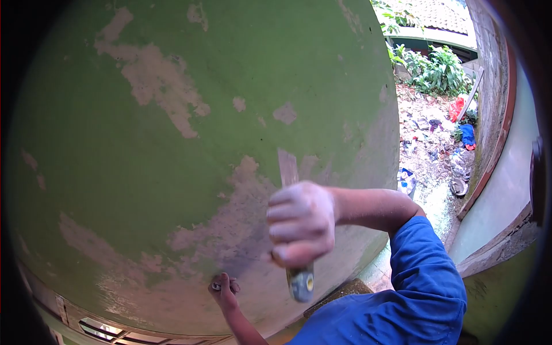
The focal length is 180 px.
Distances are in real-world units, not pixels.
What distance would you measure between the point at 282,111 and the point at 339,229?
48.6 cm

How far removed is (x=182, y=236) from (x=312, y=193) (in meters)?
0.245

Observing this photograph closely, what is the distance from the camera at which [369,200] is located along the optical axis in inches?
9.44

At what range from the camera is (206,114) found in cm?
21.0

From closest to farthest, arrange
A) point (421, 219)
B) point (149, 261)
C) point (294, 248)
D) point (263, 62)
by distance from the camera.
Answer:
point (294, 248)
point (263, 62)
point (421, 219)
point (149, 261)

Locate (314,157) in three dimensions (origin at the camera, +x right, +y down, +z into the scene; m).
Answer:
(0.080, -0.047, 0.345)

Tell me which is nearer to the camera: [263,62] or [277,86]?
[263,62]

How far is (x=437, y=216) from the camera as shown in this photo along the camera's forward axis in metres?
1.238

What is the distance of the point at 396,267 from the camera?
0.221 metres

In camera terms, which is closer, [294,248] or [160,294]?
[294,248]

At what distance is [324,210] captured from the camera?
175mm

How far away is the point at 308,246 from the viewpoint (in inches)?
6.13

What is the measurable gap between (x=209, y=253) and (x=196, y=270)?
2.55 inches

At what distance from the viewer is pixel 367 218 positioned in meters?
0.238

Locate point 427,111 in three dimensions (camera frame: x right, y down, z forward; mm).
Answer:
(2628, -1191, 1976)

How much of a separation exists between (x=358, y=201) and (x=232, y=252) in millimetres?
284

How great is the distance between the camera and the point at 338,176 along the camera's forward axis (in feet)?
1.355

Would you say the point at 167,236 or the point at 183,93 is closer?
the point at 183,93

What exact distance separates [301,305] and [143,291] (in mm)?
990

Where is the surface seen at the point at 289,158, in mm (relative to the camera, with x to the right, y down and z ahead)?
(23, -33, 253)

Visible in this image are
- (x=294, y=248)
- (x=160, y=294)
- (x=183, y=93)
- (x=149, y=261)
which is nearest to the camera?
(x=294, y=248)

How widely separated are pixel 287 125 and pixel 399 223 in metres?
0.265

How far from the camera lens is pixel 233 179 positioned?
0.282m
